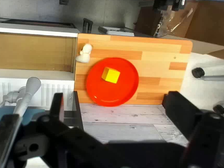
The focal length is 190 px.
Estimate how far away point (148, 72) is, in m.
0.69
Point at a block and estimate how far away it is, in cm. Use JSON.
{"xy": [110, 75], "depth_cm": 65.5}
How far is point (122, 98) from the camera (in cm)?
71.4
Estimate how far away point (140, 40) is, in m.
0.65
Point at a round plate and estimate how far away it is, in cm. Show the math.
Pixel: (102, 91)
Edges: (85, 80), (138, 83)
Span in pixels = sqrt((138 - 85)^2 + (83 - 80)^2) = 53 px
True span: about 19.0 cm
Distance = focal length * true span / span in pixels = 190 * 19.0 / 53 = 68.1 cm
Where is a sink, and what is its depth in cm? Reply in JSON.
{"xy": [29, 51], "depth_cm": 71.0}
